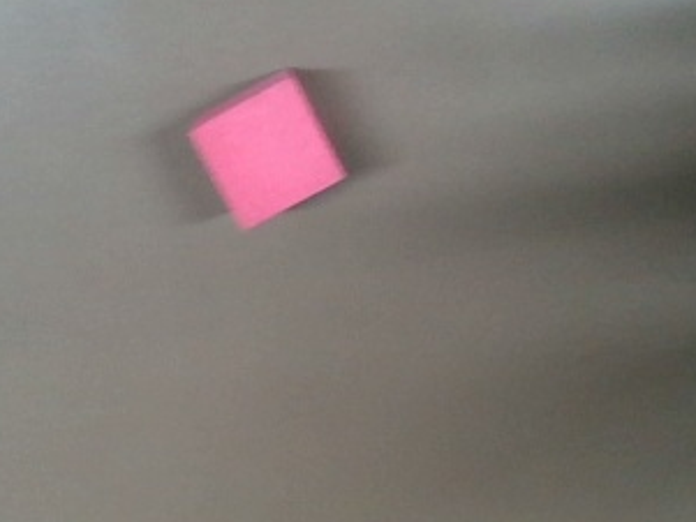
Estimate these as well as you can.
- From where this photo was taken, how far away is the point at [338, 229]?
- 0.530 m
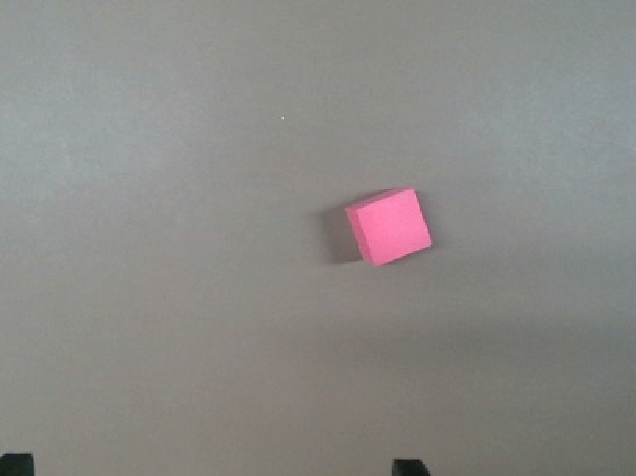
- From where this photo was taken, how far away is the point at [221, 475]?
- 0.659 m
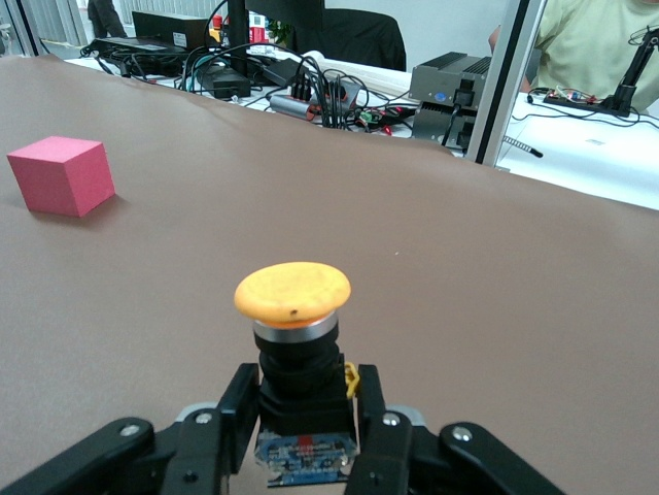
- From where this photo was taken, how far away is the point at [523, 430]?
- 0.238 m
